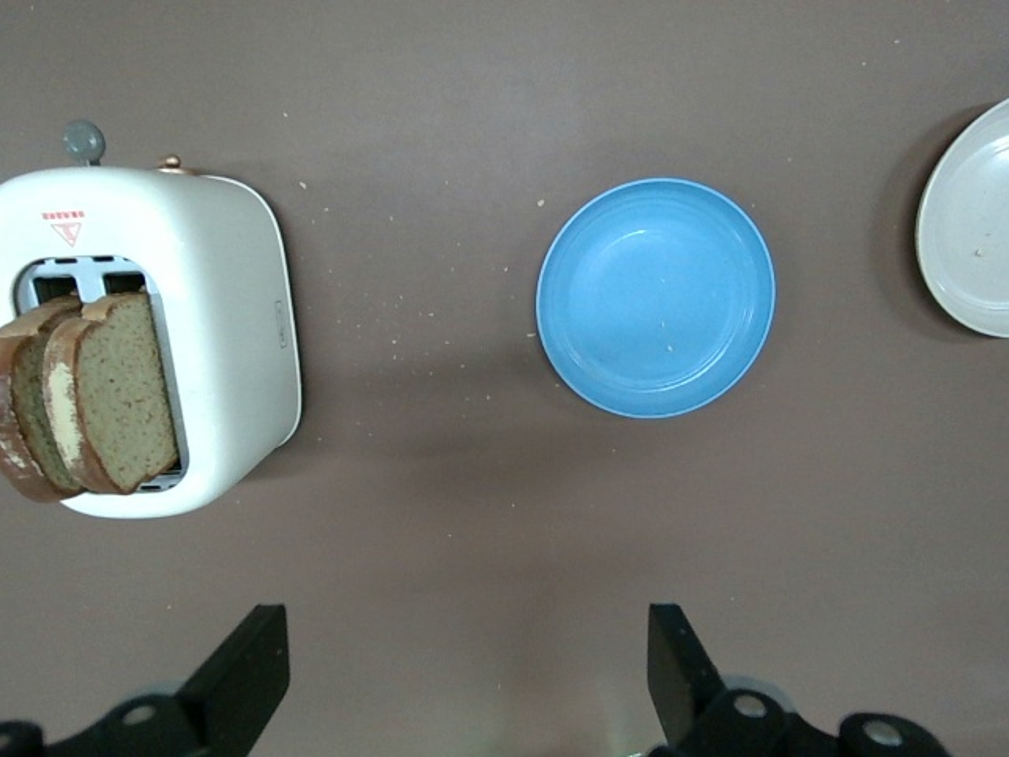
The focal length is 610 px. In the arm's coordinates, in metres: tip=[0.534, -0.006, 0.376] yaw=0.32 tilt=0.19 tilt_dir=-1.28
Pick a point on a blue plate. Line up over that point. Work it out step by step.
Blue plate: pixel (656, 279)
Spot straight below the gripper: (499, 334)
Gap right in the image ≈ 0.134 m
Gap up in the image ≈ 0.045 m
Image right, in the arm's axes = (cos(yaw), sin(yaw)) = (cos(0.32), sin(0.32)) = (0.949, 0.315)
Image up, in the arm's axes = (-sin(yaw), cos(yaw)) = (-0.315, 0.949)
Move = gap right · image right + gap up · image up = 0.134 · (0.949, 0.315) + 0.045 · (-0.315, 0.949) = (0.113, 0.085) m
New position = tip + move = (0.534, -0.006) + (0.113, 0.085) = (0.647, 0.079) m
Length of the move = √(0.113² + 0.085²) = 0.141 m
Already lined up (within 0.02 m)? 0.141 ≥ 0.02, so no
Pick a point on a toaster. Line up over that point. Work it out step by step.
Toaster: pixel (180, 235)
Spot straight below the gripper: (499, 334)
Gap right in the image ≈ -0.185 m
Gap up in the image ≈ 0.094 m
Image right, in the arm's axes = (cos(yaw), sin(yaw)) = (cos(0.32), sin(0.32)) = (0.949, 0.315)
Image up, in the arm's axes = (-sin(yaw), cos(yaw)) = (-0.315, 0.949)
Move = gap right · image right + gap up · image up = -0.185 · (0.949, 0.315) + 0.094 · (-0.315, 0.949) = (-0.205, 0.031) m
New position = tip + move = (0.534, -0.006) + (-0.205, 0.031) = (0.329, 0.025) m
Length of the move = √((-0.205)² + 0.031²) = 0.207 m
Already lined up (within 0.02 m)? 0.207 ≥ 0.02, so no
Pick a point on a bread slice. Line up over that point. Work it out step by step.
Bread slice: pixel (103, 377)
Spot straight below the gripper: (499, 334)
Gap right in the image ≈ -0.210 m
Gap up in the image ≈ 0.022 m (as if seen from straight overhead; perspective puts the point's pixel below the landing spot)
Image right, in the arm's axes = (cos(yaw), sin(yaw)) = (cos(0.32), sin(0.32)) = (0.949, 0.315)
Image up, in the arm's axes = (-sin(yaw), cos(yaw)) = (-0.315, 0.949)
Move = gap right · image right + gap up · image up = -0.210 · (0.949, 0.315) + 0.022 · (-0.315, 0.949) = (-0.206, -0.045) m
New position = tip + move = (0.534, -0.006) + (-0.206, -0.045) = (0.328, -0.051) m
Length of the move = √((-0.206)² + (-0.045)²) = 0.211 m
Already lined up (within 0.02 m)? 0.211 ≥ 0.02, so no
